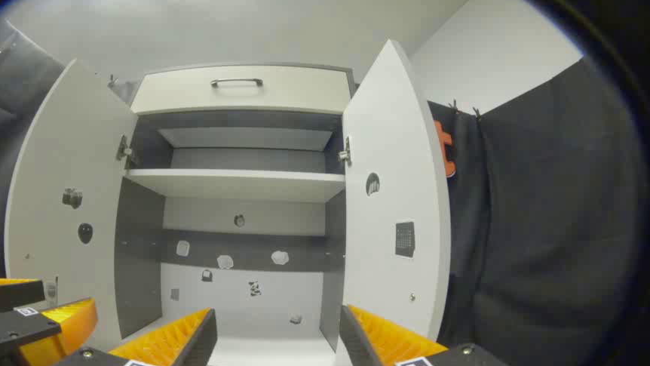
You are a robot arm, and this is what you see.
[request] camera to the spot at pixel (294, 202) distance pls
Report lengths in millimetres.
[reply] It's roughly 717 mm from the lens.
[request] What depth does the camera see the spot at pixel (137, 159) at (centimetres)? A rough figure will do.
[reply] Approximately 43 cm.
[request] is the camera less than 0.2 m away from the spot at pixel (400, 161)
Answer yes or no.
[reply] No.
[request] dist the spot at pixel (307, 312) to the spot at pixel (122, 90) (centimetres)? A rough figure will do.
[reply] 88 cm
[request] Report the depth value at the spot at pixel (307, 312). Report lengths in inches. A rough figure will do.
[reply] It's roughly 24 in from the lens.
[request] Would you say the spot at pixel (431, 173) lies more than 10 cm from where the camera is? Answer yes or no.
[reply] Yes.
